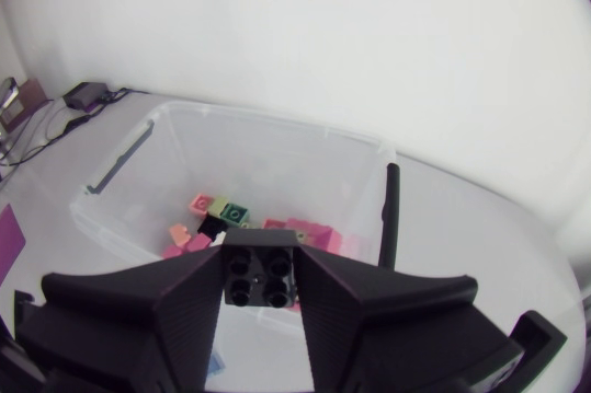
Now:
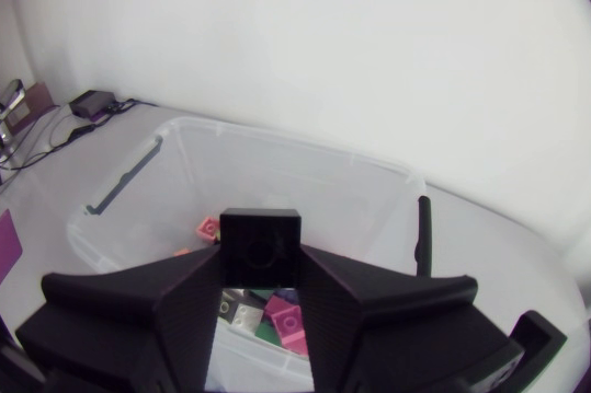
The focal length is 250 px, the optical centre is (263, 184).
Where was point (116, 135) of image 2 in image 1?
[111, 123]
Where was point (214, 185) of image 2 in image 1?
[203, 163]
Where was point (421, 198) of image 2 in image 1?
[390, 165]
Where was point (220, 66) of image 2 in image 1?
[208, 52]
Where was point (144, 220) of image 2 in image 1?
[140, 198]
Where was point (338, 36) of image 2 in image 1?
[318, 20]
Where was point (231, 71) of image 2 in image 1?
[219, 57]
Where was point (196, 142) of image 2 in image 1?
[185, 124]
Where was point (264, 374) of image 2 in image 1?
[256, 341]
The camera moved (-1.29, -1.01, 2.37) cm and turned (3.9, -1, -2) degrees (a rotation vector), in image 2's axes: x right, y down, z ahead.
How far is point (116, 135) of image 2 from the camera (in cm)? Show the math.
In image 1: (111, 123)
Lens distortion: too large to triangulate
Depth by eye ≈ 61.0 cm
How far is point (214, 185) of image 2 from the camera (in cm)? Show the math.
In image 1: (203, 163)
Lens distortion: small
With the camera's turn undone = (203, 163) rotated by (-3.9, 1, 2) degrees = (208, 178)
Parallax in y = 178 - 185 = -7 px, too small to triangulate
Depth by eye ≈ 31.6 cm
